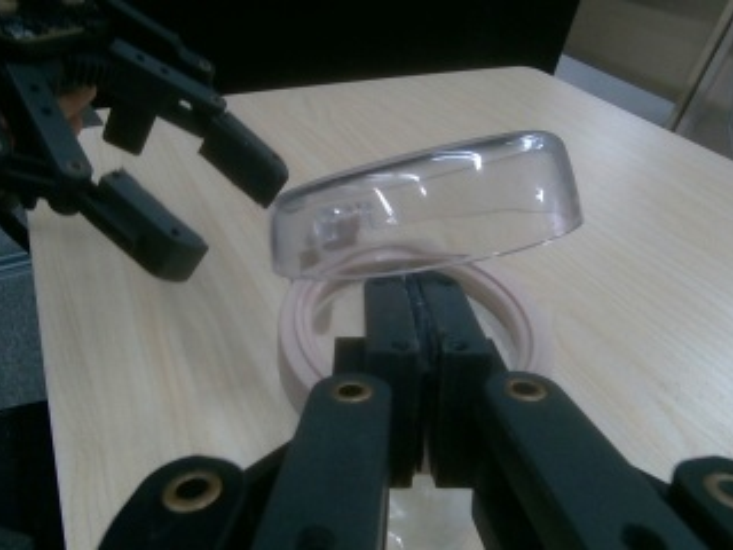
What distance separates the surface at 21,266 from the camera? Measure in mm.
1240mm.

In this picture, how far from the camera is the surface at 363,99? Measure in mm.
518mm.

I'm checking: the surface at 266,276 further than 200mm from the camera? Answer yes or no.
Yes.

